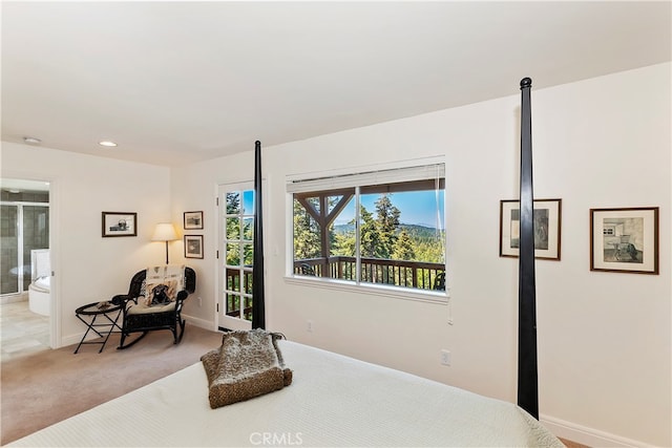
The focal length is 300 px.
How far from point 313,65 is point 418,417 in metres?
1.85

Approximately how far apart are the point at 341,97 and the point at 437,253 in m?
1.50

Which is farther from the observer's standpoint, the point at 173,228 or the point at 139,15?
the point at 173,228

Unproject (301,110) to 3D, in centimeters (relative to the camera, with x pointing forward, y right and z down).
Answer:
(246, -28, -92)

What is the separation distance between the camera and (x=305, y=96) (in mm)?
2184

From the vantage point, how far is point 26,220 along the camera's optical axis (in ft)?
19.6

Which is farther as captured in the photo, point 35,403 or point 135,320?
point 135,320

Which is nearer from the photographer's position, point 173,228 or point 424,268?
point 424,268

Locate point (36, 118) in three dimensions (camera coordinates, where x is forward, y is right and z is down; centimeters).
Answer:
(256, -252, -89)

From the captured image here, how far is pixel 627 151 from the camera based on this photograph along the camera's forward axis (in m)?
1.83

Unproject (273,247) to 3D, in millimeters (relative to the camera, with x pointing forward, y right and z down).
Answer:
(3574, -734, 271)

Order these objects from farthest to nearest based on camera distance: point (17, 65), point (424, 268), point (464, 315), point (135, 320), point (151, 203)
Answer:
point (151, 203)
point (135, 320)
point (424, 268)
point (464, 315)
point (17, 65)

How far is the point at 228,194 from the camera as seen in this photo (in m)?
4.16

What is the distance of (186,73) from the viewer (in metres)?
1.84

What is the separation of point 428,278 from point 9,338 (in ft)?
17.1

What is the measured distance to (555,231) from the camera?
79.9 inches

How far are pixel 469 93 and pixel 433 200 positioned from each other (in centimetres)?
87

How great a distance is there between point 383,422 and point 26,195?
7921 mm

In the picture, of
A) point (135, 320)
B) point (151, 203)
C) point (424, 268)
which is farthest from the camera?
point (151, 203)

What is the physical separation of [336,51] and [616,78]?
1724 mm

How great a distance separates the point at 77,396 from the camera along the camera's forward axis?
2.55m

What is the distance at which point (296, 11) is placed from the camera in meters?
1.31

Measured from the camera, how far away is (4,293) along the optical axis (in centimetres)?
572
